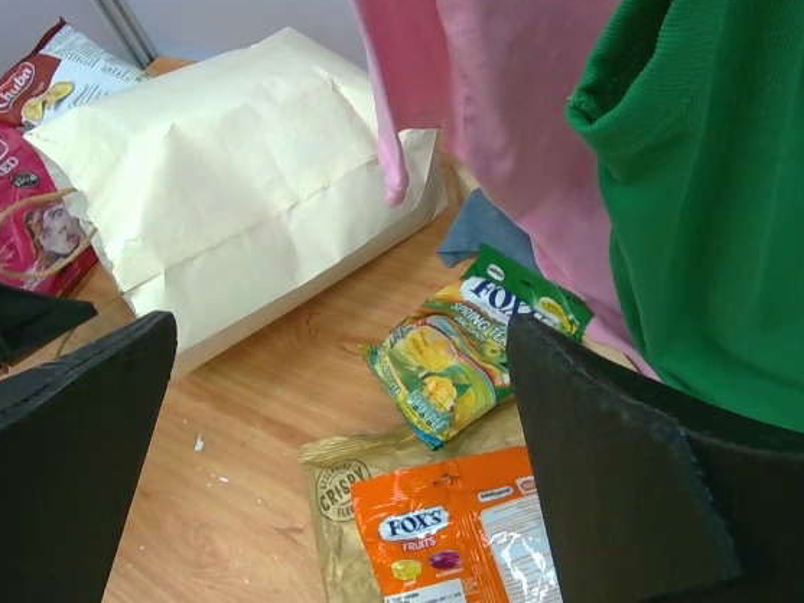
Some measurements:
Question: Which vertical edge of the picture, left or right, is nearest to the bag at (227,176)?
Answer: Left.

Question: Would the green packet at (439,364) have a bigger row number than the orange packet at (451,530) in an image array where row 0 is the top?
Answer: No.

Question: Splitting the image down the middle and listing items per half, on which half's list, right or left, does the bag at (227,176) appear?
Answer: Left.

